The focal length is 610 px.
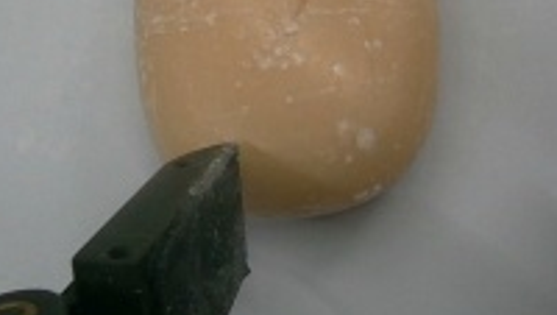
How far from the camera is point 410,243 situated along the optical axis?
4.55 inches

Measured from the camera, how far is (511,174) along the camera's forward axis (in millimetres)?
116

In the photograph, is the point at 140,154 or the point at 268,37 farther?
the point at 140,154

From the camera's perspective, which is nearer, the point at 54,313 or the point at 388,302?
the point at 54,313

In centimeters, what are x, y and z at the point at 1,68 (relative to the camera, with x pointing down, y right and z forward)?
(-1.9, -5.9, 14.4)

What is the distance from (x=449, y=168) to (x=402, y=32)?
0.03m

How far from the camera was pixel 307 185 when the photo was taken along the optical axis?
0.10 meters

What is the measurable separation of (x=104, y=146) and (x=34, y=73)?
0.079 feet

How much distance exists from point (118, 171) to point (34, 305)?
6.3 cm

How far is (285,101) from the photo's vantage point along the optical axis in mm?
102

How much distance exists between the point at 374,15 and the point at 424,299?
54mm

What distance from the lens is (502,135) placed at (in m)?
0.12

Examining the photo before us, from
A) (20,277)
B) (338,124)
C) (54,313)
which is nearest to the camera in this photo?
(54,313)

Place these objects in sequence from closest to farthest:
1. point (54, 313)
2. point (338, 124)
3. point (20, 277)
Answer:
point (54, 313) < point (338, 124) < point (20, 277)

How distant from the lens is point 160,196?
7.8cm

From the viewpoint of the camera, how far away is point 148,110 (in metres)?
0.12

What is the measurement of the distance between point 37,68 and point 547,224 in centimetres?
11.3

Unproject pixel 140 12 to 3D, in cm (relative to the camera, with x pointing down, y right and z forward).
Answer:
(-2.7, -2.4, 11.7)

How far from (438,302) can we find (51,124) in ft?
0.29

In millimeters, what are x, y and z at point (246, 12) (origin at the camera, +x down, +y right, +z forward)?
(-25, -5, 107)

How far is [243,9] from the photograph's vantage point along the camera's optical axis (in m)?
0.11

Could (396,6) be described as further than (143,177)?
No

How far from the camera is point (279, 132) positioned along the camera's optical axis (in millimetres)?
102
